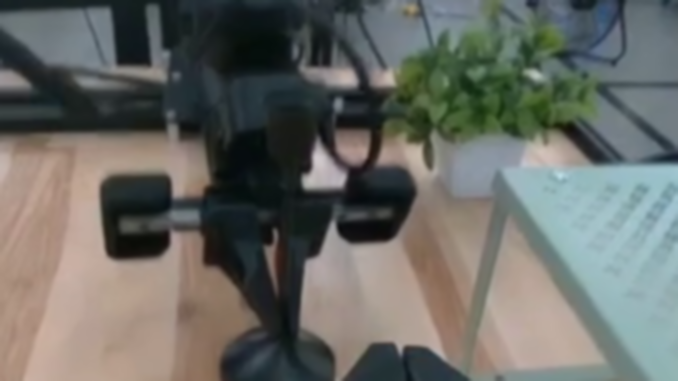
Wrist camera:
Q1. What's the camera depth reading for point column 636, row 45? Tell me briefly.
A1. Roughly 3857 mm.

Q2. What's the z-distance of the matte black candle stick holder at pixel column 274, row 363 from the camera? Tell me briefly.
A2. The matte black candle stick holder at pixel column 274, row 363 sits about 408 mm away.

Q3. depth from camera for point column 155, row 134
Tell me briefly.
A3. The depth is 709 mm.

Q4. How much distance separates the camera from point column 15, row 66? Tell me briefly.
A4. About 652 mm from the camera.

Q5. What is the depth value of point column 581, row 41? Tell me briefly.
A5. The depth is 3670 mm.

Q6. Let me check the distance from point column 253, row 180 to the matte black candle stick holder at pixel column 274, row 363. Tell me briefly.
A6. 109 mm or so.

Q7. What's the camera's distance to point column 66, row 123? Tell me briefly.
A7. I'd say 695 mm.

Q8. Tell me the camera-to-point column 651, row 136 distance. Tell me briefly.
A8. Estimated at 2854 mm.

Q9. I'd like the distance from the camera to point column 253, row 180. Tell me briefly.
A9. It's roughly 405 mm from the lens.

